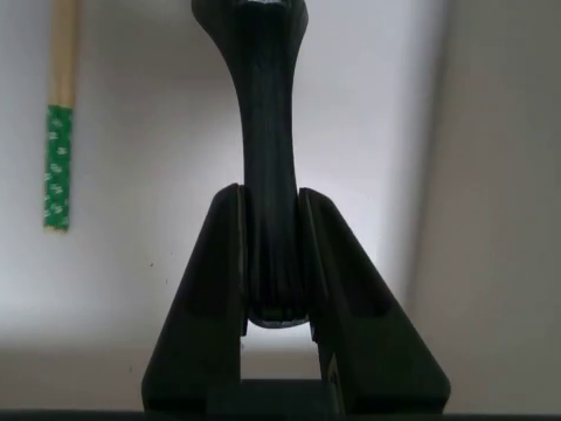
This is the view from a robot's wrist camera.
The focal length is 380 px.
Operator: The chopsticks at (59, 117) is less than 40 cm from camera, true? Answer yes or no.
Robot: Yes
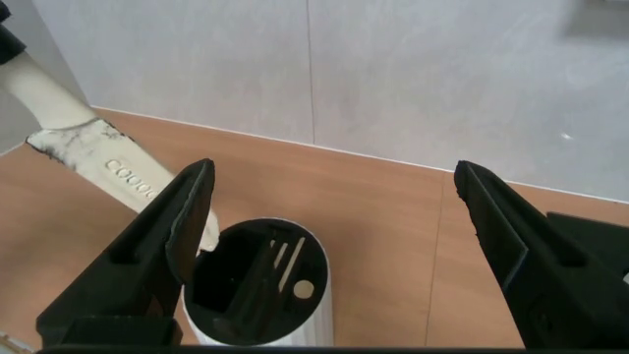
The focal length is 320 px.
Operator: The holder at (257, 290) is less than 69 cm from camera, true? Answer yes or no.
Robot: Yes
